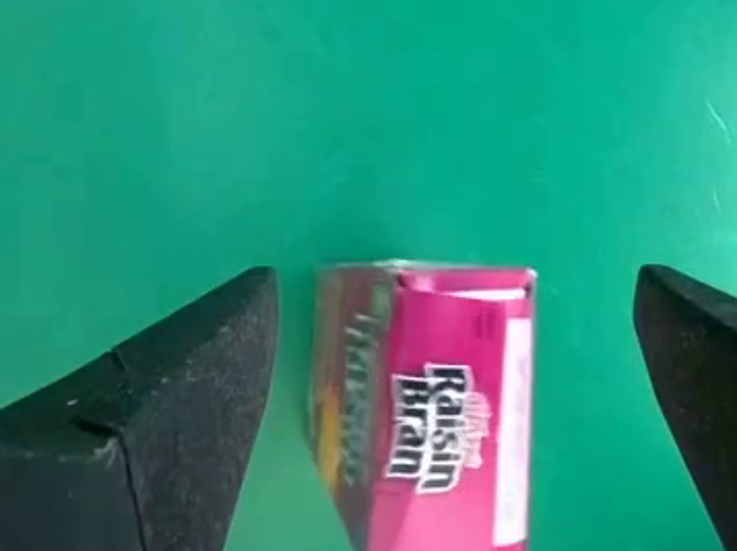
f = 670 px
fingertips to the pink Raisin Bran box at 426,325: 0.7cm left, 3.2cm down and 4.3cm forward
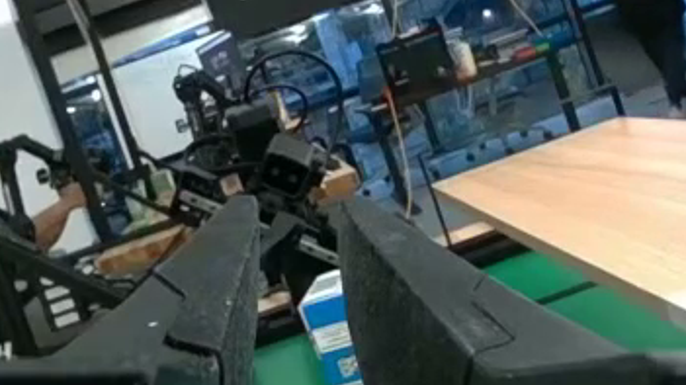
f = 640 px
fingertips to the box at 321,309: 4.1cm right, 24.2cm down and 29.4cm forward
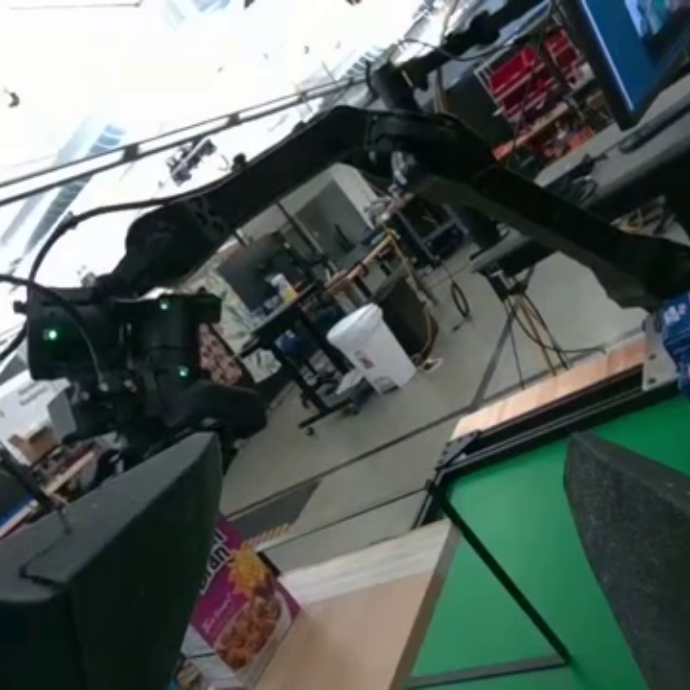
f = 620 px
fingertips to the pink Raisin Bran box at 246,610: 7.7cm left, 27.0cm down and 25.5cm forward
